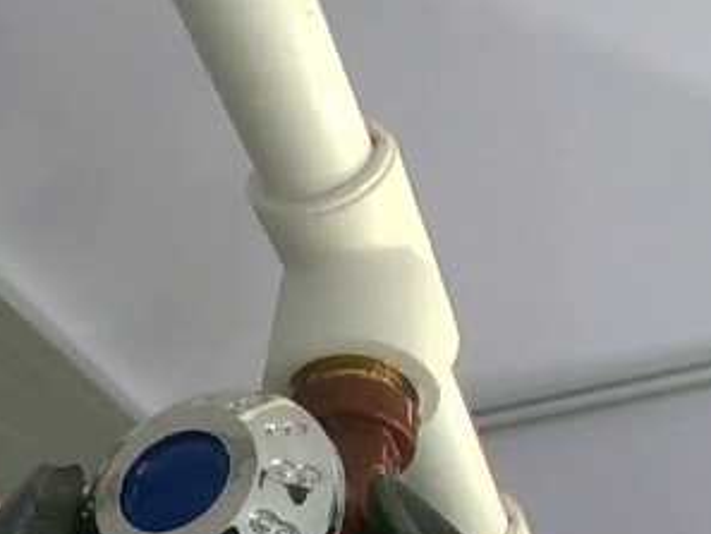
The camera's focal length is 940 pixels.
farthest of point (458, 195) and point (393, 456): point (458, 195)
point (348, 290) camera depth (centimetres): 20
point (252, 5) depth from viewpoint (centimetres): 18
